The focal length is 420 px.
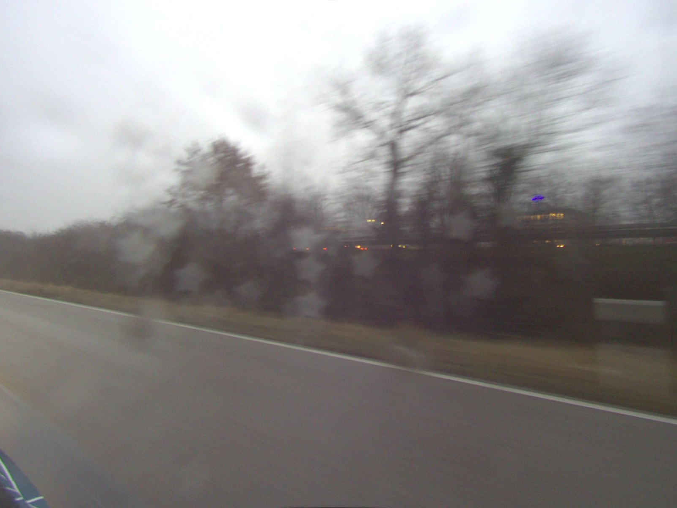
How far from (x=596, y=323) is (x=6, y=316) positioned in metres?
14.7

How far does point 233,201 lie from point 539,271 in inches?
486

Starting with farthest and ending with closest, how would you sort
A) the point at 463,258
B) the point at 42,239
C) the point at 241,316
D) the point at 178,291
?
the point at 42,239, the point at 178,291, the point at 241,316, the point at 463,258

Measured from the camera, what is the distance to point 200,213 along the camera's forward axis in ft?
62.8

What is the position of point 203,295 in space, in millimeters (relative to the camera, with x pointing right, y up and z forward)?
(-5491, -1637, 17074)

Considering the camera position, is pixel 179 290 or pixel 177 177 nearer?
pixel 179 290

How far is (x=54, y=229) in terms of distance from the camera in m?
44.1

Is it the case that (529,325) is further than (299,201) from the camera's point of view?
No

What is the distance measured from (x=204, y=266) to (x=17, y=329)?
27.0 feet

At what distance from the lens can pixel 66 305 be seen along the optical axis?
47.9 ft

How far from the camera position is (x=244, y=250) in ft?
54.2

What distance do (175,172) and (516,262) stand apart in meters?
16.1

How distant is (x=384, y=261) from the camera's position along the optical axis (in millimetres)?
13354

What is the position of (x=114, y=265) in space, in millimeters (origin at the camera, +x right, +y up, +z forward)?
(-12202, -617, 22841)

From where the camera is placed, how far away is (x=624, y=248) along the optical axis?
810 centimetres

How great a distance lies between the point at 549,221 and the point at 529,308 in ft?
6.01

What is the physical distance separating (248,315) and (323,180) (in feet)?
29.9

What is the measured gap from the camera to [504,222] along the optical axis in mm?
9558

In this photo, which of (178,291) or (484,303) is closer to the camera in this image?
(484,303)

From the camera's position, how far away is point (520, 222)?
31.0 feet

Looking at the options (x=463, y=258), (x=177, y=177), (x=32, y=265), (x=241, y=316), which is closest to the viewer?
(x=463, y=258)

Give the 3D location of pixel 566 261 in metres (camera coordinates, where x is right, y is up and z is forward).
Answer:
(4.51, -0.15, 8.40)

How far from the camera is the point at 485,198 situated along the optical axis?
11.0 metres
